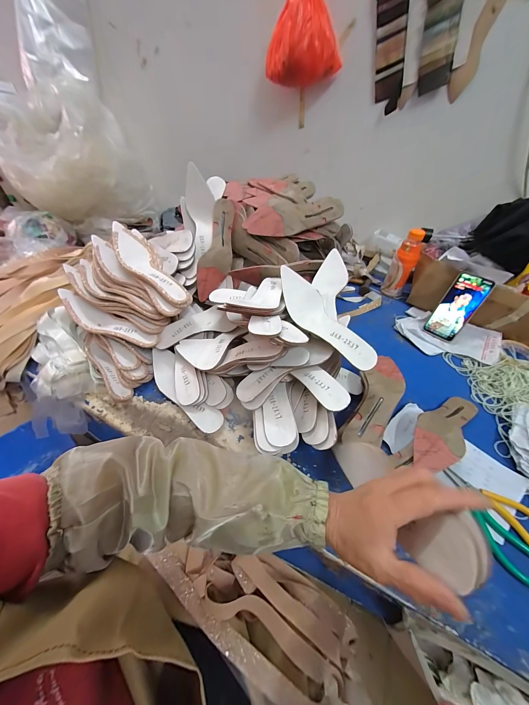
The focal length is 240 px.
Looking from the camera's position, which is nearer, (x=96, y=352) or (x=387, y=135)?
(x=96, y=352)

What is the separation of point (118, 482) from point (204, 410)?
0.241 meters

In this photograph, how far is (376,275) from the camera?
0.850m

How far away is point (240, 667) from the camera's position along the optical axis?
0.307 m

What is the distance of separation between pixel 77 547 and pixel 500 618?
486 mm

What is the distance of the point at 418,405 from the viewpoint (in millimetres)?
492

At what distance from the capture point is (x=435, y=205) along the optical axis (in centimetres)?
77.4

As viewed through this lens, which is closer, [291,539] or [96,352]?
[291,539]

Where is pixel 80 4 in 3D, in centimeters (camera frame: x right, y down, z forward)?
(-61.9, -117.3, 79.8)

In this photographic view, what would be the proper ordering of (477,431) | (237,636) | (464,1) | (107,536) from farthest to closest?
(464,1)
(477,431)
(237,636)
(107,536)

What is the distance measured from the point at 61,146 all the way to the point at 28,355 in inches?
30.13

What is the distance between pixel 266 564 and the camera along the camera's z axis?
390mm

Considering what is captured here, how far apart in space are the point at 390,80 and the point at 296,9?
0.293 m

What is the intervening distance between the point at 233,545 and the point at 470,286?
73.0cm

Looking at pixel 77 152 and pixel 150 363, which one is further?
pixel 77 152

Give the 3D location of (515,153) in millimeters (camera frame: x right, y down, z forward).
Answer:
(662, -527, 625)

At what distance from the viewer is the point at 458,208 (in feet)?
2.438

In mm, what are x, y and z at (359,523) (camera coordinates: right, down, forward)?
(82, 148, 205)

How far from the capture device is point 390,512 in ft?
0.649

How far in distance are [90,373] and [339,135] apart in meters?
1.012

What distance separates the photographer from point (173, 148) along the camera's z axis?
3.642ft

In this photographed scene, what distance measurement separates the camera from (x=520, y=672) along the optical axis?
0.262m

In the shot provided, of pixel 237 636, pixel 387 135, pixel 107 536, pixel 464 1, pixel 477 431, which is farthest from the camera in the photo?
pixel 387 135
